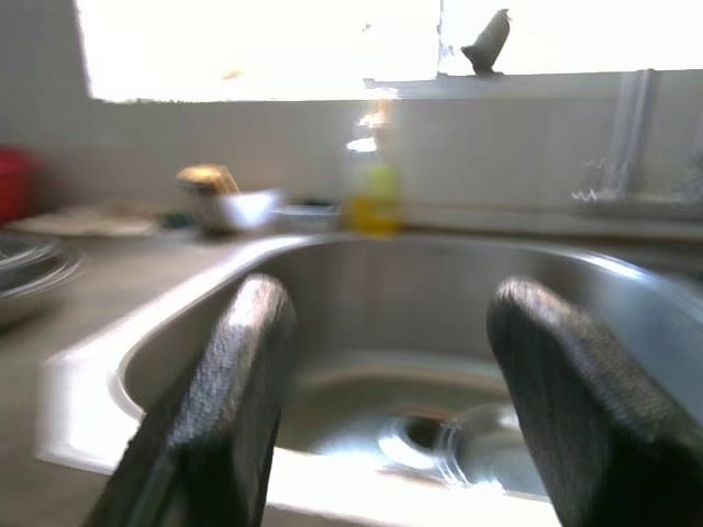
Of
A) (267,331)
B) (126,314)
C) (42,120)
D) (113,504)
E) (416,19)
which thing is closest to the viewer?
(113,504)

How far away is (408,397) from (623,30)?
588 mm

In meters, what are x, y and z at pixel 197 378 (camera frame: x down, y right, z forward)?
(0.018, -0.023, 0.064)

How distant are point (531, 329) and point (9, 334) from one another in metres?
0.375

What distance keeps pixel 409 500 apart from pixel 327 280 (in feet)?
1.444

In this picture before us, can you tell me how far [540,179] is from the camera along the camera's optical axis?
2.019ft

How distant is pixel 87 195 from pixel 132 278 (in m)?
0.494

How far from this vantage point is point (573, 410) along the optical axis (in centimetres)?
6.8

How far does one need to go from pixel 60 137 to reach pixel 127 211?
0.218m

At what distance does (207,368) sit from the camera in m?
0.065

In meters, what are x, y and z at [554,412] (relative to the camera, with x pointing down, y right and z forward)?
(0.026, 0.034, 0.074)

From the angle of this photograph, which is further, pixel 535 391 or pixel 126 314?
pixel 126 314

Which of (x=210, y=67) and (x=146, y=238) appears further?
(x=210, y=67)

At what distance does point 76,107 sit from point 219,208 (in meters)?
0.417

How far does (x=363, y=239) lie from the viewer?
619mm

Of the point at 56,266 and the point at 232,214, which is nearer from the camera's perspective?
the point at 56,266

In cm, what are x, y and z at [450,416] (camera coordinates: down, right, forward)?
(20.2, 12.2, 55.8)

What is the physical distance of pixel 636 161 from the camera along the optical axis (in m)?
0.498

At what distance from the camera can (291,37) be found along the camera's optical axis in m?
0.810

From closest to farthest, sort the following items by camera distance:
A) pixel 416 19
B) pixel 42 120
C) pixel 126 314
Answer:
pixel 126 314 < pixel 416 19 < pixel 42 120

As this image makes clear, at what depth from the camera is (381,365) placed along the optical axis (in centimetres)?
63.5

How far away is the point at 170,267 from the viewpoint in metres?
0.482

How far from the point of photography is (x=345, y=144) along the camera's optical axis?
2.184ft
